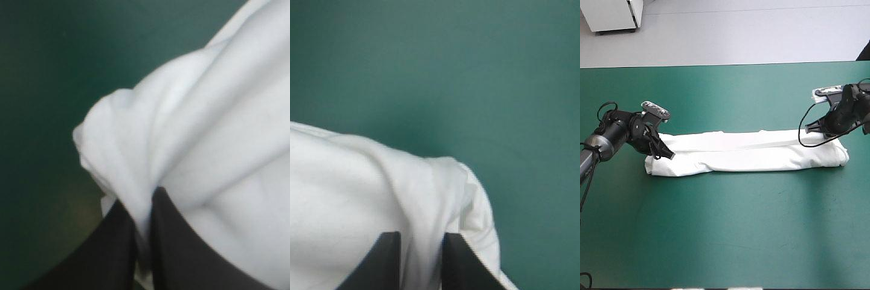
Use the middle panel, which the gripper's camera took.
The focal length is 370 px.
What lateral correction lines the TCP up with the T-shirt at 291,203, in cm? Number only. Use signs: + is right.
-5.0

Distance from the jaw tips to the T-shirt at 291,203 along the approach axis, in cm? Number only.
2.6

